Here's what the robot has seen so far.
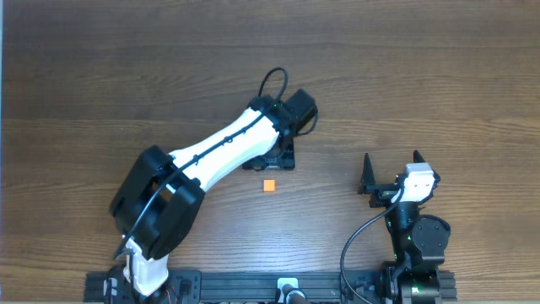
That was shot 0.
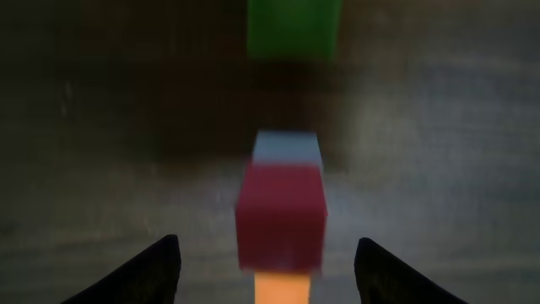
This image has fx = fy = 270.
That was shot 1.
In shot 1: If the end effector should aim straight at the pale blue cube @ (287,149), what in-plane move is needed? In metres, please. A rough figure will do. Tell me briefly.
0.01 meters to the right and 0.03 meters up, then it's aligned.
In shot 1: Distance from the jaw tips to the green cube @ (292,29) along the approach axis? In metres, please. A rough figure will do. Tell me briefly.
That'd be 0.02 meters.
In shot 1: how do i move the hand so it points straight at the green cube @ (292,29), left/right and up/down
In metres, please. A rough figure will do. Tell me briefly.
Move 0.01 meters to the right and 0.07 meters up.
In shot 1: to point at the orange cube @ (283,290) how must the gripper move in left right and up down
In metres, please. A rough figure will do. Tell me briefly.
The offset is 0.01 meters to the right and 0.03 meters down.
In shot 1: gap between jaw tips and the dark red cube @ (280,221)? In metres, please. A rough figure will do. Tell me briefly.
About 0.03 meters from the dark red cube @ (280,221).
